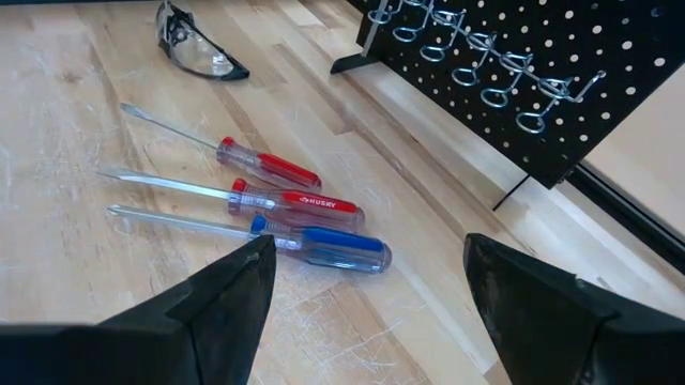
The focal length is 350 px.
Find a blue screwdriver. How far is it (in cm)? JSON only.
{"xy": [324, 246], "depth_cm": 25.2}
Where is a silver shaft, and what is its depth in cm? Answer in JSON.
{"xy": [132, 110], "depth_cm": 32.7}
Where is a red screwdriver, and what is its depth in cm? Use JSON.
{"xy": [270, 167], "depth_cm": 29.7}
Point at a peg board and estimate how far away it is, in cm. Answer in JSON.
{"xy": [585, 36], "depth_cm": 28.9}
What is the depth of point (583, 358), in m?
0.06
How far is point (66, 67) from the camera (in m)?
0.35
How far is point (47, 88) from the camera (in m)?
0.32
